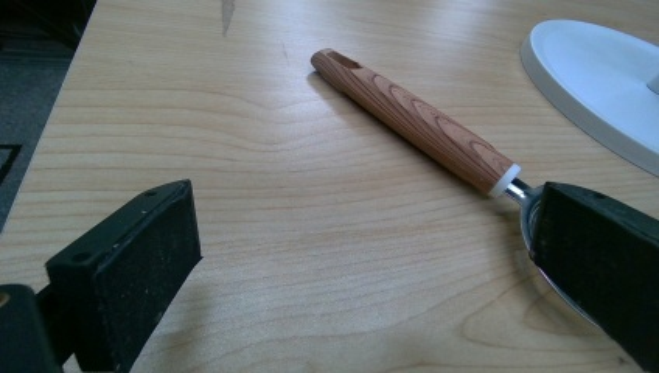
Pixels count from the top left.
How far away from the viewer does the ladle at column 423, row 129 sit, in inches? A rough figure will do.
6 in
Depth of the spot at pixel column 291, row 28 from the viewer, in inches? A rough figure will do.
9 in
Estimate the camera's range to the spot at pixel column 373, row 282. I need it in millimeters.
121 mm
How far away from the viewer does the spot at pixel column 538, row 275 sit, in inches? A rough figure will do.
5 in
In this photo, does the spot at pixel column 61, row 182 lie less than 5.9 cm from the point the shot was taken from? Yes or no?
no
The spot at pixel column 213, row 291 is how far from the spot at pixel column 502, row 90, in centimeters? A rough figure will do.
22 cm
